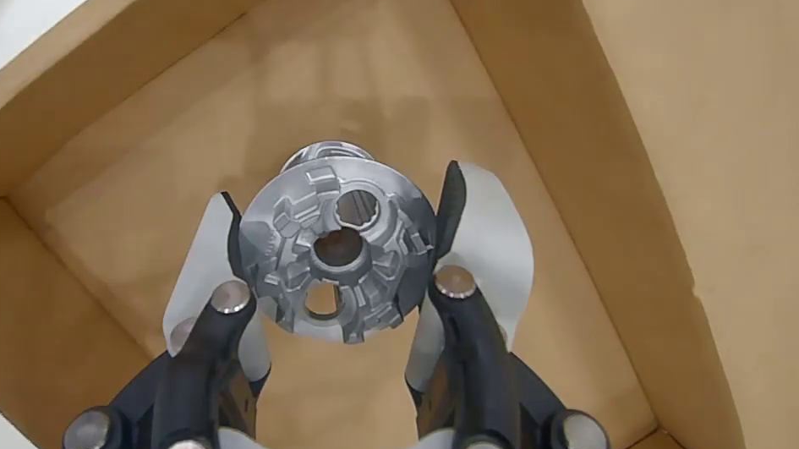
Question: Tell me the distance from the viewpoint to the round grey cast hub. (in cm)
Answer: About 11.2 cm

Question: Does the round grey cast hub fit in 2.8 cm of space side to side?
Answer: No

